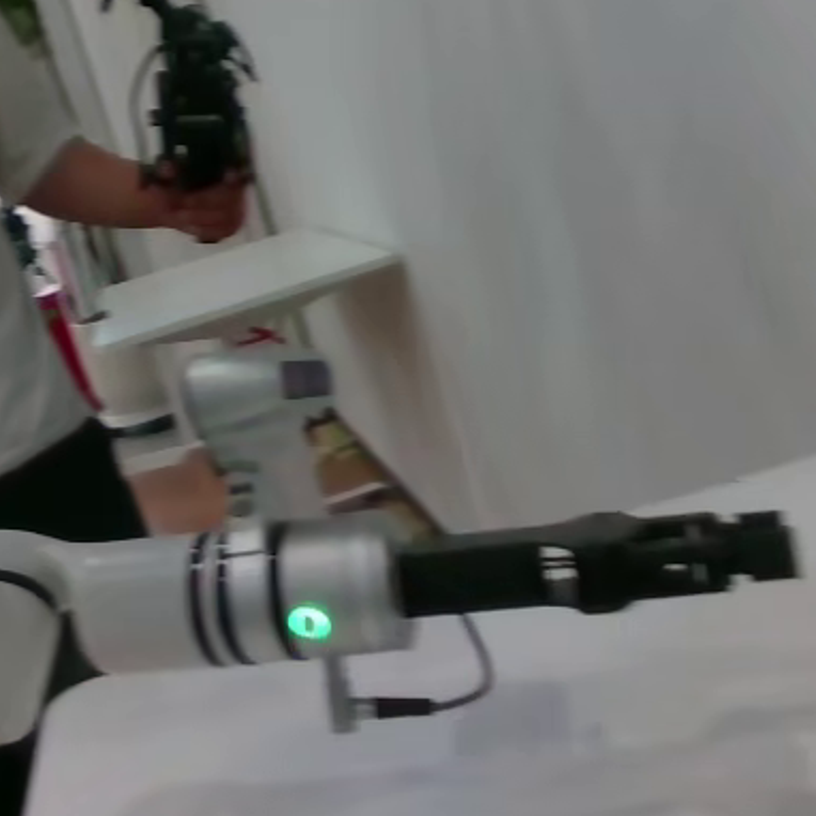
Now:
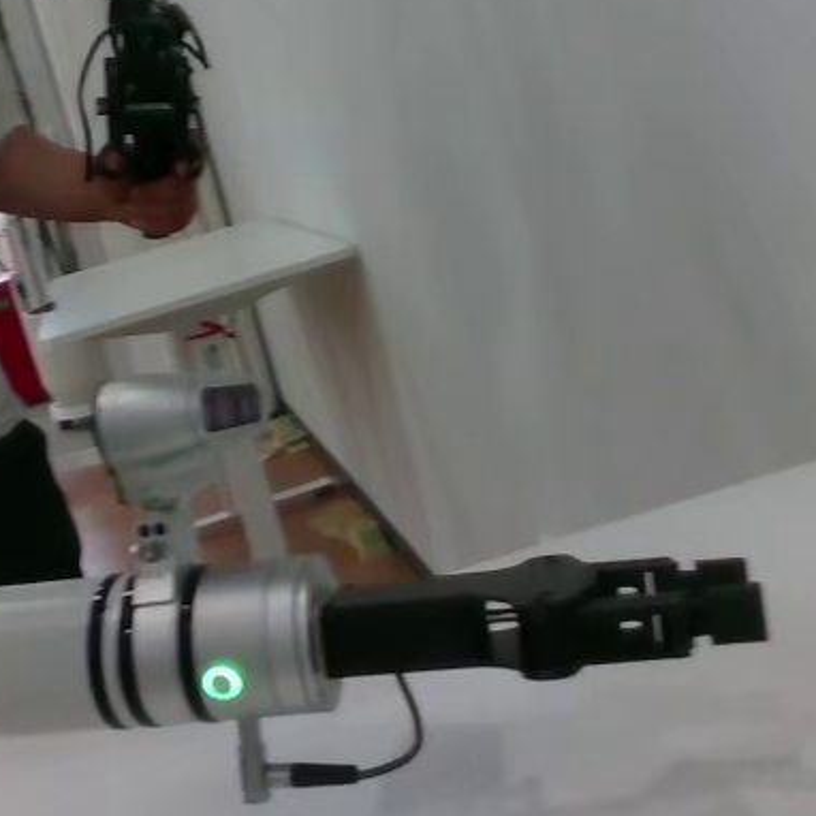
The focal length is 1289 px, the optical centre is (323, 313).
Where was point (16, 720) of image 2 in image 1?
[127, 659]
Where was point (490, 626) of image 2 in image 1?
[548, 573]
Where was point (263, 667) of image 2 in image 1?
[346, 608]
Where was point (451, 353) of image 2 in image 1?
[496, 351]
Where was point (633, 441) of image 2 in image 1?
[677, 428]
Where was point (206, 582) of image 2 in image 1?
[290, 534]
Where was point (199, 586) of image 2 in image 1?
[284, 538]
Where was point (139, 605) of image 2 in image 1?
[232, 555]
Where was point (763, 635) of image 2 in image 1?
[797, 573]
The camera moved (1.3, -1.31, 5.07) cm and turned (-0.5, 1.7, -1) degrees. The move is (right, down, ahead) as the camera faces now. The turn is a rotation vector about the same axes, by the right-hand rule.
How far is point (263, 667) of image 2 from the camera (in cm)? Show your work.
Match in image 1: (346, 608)
Lens distortion: small
Corrected for the turn = (346, 608) rotated by (0.5, -1.7, 1) degrees = (303, 596)
Disparity in y = 596 - 667 = -71 px
Pixels from centre = 596 - 313 = 283 px
Depth = (focal length · move down - pixels from centre · move ahead) / disparity = (1289 · (-1.31) - 283 · 5.07) / (-71) = (-1688.59 - 1434.81) / (-71) = -3123.4 / (-71) = 44.0 cm
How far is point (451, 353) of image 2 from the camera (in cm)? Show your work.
Match in image 1: (496, 351)
Lens distortion: small
Corrected for the turn = (496, 351) rotated by (0.5, -1.7, 1) degrees = (457, 342)
Disparity in y = 342 - 353 = -11 px
Pixels from centre = 342 - 313 = 29 px
Depth = (focal length · move down - pixels from centre · move ahead) / disparity = (1289 · (-1.31) - 29 · 5.07) / (-11) = (-1688.59 - 147.03) / (-11) = -1835.62 / (-11) = 166.9 cm
